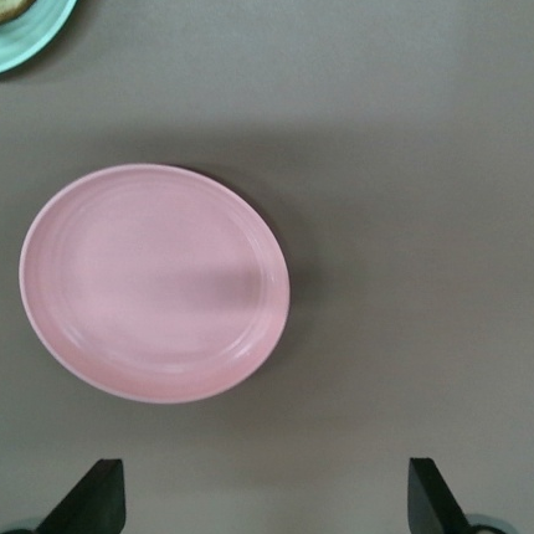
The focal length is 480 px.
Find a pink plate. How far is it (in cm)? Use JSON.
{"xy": [154, 281], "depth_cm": 38.1}
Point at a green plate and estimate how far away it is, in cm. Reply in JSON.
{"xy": [22, 51], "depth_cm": 29.8}
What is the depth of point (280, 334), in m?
0.383
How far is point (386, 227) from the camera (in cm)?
38.3
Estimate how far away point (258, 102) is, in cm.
33.5
